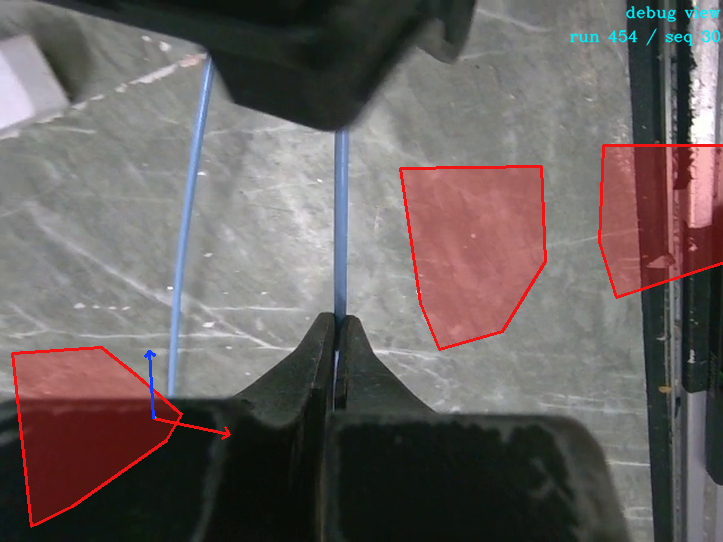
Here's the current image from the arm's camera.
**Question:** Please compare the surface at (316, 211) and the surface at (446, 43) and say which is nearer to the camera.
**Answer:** the surface at (446, 43)

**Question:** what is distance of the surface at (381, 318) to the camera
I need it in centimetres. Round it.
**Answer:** about 26 cm

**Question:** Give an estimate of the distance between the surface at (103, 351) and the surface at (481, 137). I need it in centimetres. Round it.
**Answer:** about 27 cm

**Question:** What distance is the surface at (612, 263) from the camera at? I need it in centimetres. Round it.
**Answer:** about 24 cm

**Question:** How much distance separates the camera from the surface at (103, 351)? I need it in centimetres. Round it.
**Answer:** about 29 cm

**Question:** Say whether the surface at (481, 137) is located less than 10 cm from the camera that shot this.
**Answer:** no

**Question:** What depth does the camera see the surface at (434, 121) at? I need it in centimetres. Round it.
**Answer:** about 21 cm

